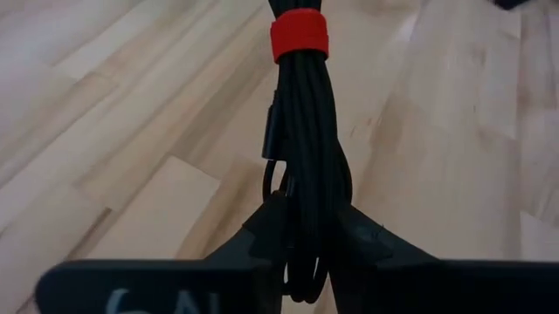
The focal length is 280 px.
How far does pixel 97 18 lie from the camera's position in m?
0.250

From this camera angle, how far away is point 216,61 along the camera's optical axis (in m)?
0.254

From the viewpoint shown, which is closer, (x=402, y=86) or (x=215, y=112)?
(x=215, y=112)

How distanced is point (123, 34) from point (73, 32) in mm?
39

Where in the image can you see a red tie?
[298, 35]

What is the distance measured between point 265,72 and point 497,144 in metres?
0.237

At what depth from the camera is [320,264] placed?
0.091 meters

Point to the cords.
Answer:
[300,157]

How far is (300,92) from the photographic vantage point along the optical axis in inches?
3.71

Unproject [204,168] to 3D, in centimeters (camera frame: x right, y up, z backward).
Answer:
(-5.5, -0.6, -20.4)

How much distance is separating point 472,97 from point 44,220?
0.388m

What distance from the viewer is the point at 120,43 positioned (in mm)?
242

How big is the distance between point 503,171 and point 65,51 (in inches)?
15.63

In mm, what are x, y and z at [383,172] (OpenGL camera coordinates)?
(85, -10, -234)

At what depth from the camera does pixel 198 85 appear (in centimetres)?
23.7

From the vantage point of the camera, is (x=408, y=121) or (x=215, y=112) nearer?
(x=215, y=112)

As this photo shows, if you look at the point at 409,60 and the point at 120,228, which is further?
the point at 409,60

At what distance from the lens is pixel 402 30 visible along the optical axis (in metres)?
0.332

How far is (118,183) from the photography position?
0.188 m
